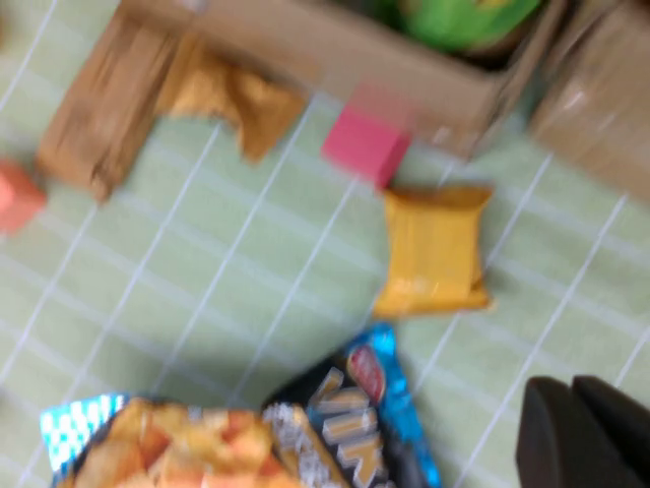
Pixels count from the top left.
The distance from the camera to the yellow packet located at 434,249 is 13.5 in.
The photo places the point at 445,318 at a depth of 14.9 in.
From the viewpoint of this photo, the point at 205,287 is 15.8 in away.
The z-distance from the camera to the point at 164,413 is 13.7 in.
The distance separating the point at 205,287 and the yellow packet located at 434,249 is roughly 6.0 in.
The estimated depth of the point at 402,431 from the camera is 14.2 in.
